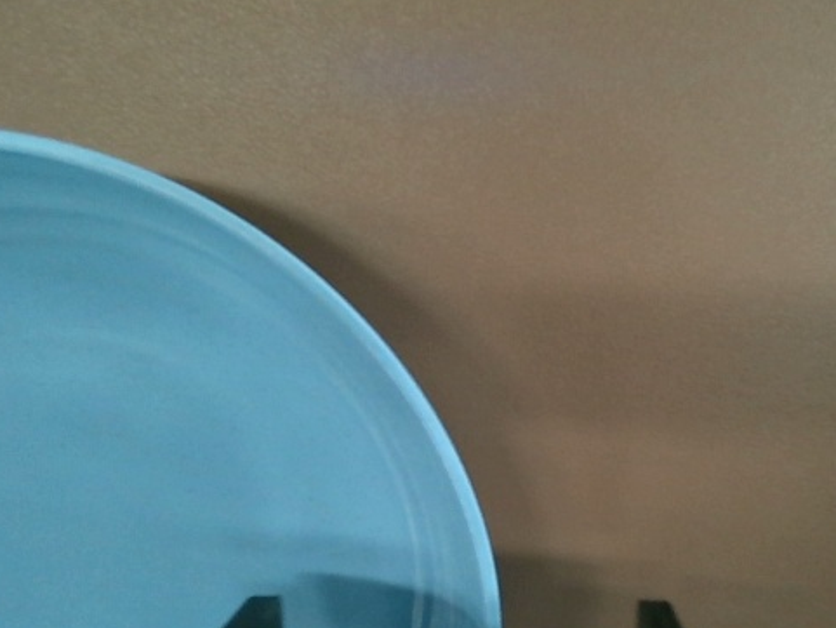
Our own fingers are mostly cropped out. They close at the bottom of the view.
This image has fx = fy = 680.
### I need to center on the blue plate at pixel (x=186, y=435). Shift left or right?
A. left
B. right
A. left

